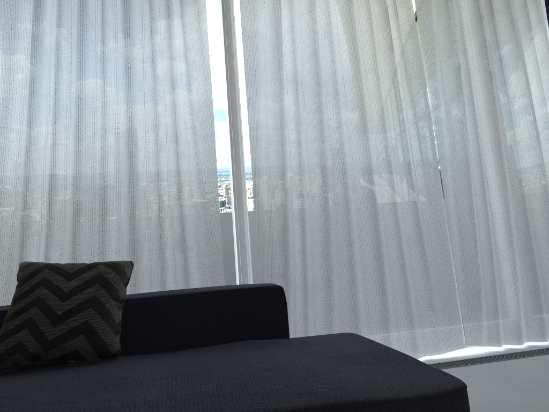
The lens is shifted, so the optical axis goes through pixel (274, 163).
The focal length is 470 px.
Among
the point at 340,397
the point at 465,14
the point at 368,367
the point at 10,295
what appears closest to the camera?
the point at 340,397

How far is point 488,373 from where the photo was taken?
2197mm

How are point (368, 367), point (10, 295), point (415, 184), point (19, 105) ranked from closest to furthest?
point (368, 367) → point (10, 295) → point (19, 105) → point (415, 184)

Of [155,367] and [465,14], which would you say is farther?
[465,14]

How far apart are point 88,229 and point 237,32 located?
4.78 feet

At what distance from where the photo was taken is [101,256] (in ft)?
7.76

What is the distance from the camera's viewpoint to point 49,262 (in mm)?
2321

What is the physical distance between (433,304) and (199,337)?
1.41m

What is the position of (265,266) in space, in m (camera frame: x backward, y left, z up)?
(-2.49, 0.05, -0.54)

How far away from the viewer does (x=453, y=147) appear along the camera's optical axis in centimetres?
285

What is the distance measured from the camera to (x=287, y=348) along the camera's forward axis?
1.53 meters

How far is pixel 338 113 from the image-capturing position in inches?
107

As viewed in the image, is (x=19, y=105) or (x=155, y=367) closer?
(x=155, y=367)

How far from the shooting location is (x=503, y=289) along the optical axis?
273cm

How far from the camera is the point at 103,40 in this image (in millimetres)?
2589

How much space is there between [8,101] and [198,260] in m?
1.27

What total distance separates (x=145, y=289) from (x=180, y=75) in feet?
3.85

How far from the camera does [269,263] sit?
2506 mm

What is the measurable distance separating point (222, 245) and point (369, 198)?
33.6 inches

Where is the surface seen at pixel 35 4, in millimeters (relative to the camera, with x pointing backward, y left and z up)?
(-2513, 1267, 844)

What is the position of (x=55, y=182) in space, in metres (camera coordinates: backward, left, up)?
(-2.41, 1.11, -0.10)

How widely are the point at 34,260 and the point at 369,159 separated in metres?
1.82

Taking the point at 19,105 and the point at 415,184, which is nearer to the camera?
the point at 19,105
